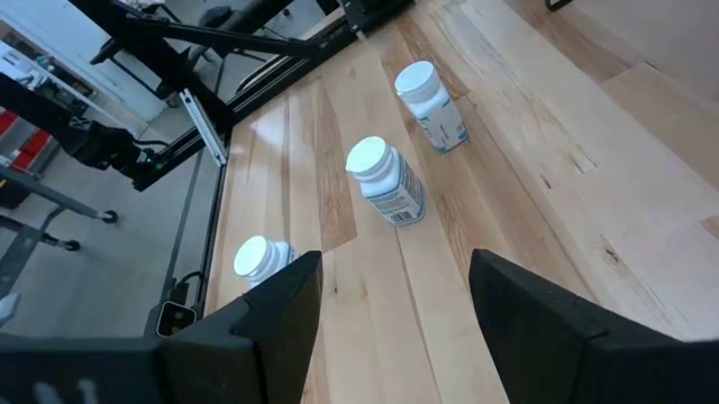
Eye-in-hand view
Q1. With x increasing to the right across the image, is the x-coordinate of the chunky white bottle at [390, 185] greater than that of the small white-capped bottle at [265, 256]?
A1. yes

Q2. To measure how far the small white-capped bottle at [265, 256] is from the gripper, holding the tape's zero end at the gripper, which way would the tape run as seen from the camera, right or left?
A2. left

